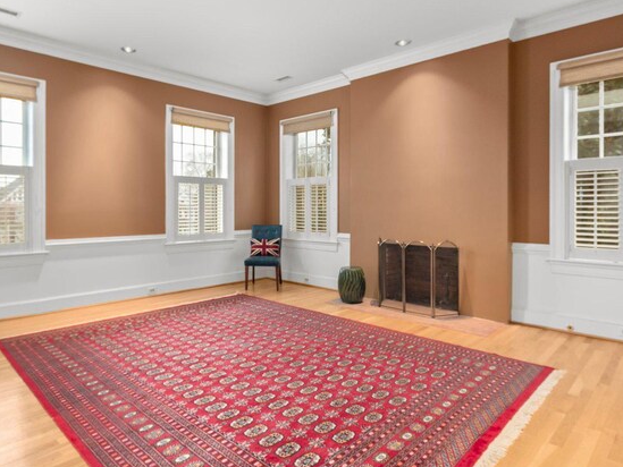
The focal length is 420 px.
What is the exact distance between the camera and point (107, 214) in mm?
5417

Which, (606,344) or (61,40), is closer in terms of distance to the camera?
(606,344)

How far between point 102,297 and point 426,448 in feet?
15.1

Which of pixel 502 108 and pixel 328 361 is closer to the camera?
pixel 328 361

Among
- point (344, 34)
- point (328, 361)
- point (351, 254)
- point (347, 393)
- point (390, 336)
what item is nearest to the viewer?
point (347, 393)

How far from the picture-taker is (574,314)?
13.1 feet

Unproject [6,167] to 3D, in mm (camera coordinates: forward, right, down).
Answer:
(4683, -3277, -710)

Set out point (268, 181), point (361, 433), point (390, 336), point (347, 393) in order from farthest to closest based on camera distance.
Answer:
point (268, 181)
point (390, 336)
point (347, 393)
point (361, 433)

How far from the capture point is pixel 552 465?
1.92m

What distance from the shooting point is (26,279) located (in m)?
4.79

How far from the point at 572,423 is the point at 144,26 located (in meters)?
5.03

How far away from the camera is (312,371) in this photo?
3.09 metres

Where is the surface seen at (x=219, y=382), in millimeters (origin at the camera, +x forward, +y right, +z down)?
(2916, -633, 1031)

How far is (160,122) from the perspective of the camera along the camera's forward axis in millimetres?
5908

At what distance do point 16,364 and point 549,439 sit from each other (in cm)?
368

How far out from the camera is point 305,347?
143 inches

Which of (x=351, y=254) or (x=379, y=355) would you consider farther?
(x=351, y=254)

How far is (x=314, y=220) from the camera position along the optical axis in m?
6.56

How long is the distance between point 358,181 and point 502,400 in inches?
141

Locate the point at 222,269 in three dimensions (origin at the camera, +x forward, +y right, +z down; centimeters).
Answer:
(665, -138, 56)

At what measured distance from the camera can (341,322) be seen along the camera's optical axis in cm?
442

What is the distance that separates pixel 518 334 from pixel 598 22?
2997 mm

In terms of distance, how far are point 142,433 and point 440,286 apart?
348cm
